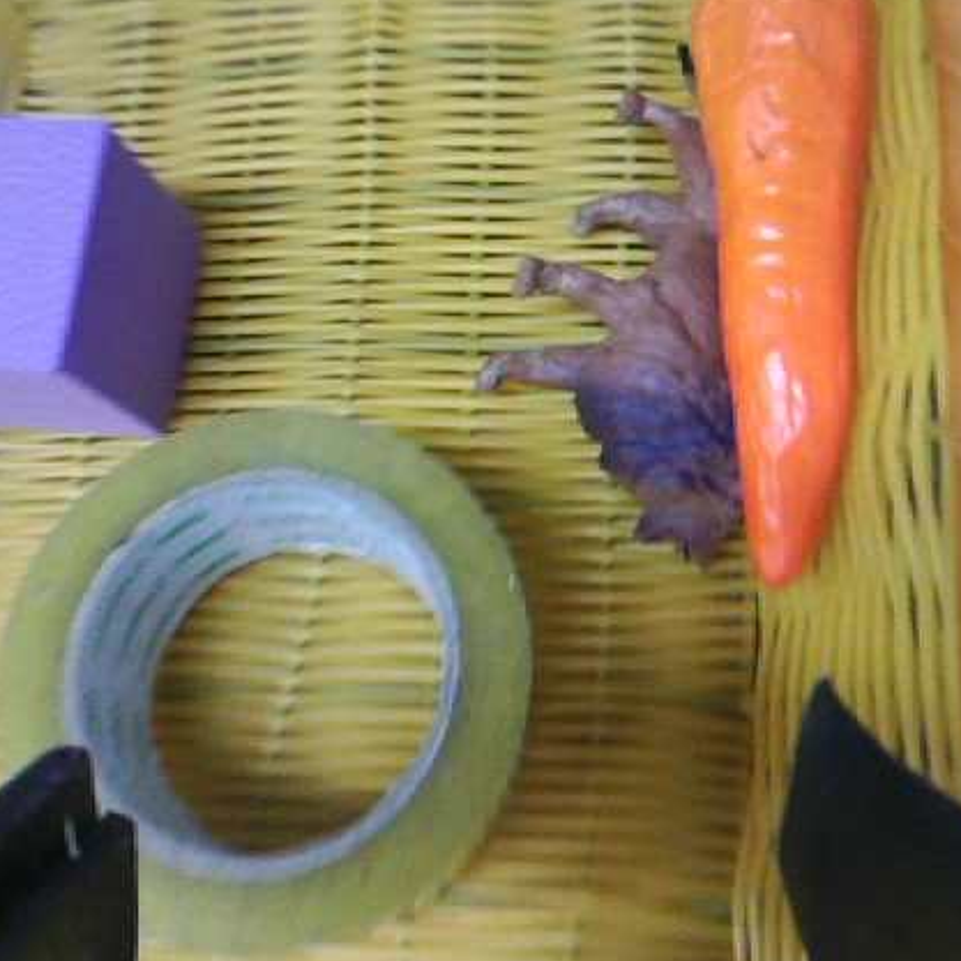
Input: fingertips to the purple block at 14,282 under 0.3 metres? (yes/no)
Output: Yes
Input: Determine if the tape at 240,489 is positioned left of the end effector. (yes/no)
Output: Yes
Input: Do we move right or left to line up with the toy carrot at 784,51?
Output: right
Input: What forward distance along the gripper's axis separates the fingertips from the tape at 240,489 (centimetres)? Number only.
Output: 14.2
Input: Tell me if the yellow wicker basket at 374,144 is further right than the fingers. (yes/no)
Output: No
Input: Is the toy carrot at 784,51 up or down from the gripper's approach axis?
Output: up
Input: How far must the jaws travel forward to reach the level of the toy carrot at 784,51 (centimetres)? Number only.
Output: 17.0
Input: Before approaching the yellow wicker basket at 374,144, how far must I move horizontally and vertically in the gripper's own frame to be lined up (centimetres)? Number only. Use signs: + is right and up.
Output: (-2.0, 5.5)
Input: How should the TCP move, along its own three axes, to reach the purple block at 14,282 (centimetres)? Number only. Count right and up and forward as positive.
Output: (-9.7, 2.9, 15.9)
